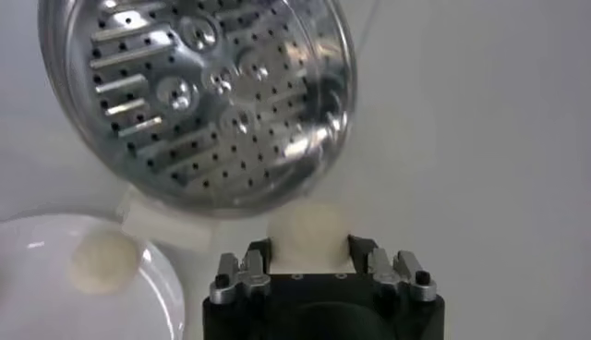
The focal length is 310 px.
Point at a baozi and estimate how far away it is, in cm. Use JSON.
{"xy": [310, 237], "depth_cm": 23.4}
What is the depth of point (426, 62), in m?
0.564
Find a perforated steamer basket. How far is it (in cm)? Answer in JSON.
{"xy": [199, 93], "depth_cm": 33.9}
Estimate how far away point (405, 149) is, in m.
0.569
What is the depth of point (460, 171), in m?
0.629
